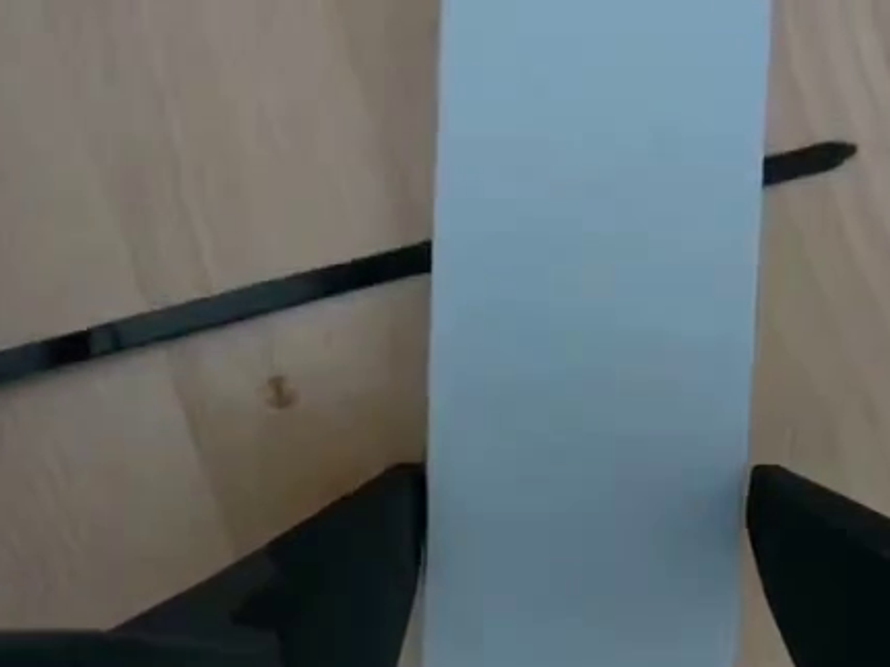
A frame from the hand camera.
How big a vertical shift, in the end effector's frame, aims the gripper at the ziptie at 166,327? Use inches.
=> up: 0.9
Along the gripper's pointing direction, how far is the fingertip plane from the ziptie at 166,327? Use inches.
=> 0.4
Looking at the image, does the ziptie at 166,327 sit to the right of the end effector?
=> Nope
